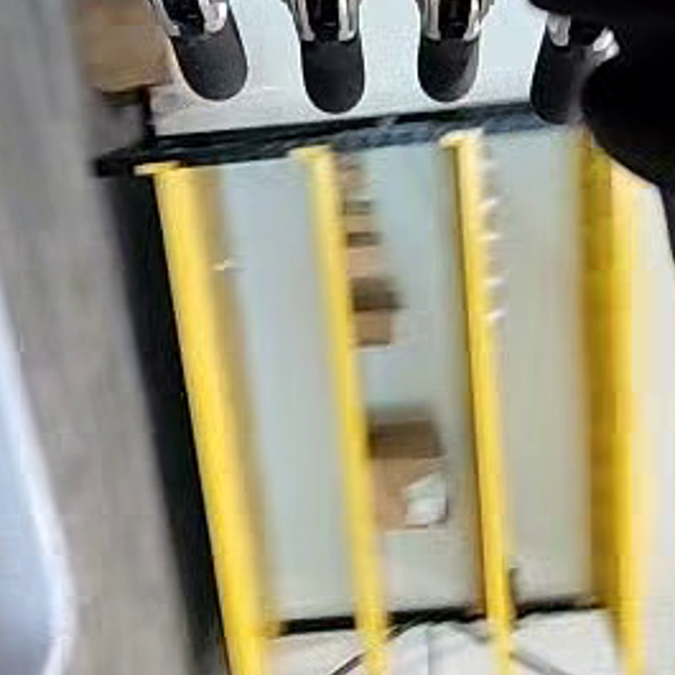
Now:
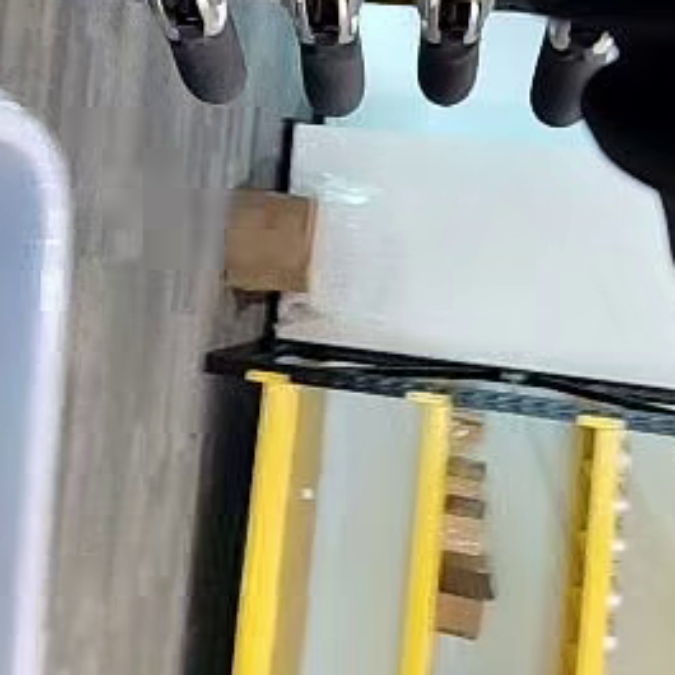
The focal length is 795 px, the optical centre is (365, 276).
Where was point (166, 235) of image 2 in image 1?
[15, 45]
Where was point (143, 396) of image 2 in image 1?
[42, 202]
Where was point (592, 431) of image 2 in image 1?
[455, 148]
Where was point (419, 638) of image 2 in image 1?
[343, 353]
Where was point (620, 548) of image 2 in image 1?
[493, 238]
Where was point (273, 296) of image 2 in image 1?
[143, 93]
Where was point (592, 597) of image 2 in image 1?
[474, 280]
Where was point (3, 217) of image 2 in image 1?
out of view
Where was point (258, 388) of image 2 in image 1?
[150, 180]
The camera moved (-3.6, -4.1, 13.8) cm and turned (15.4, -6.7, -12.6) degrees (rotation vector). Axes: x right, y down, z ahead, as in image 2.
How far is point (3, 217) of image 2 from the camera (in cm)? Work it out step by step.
Same point in image 1: out of view, so can't triangulate
Depth by eye ≈ 31.1 cm
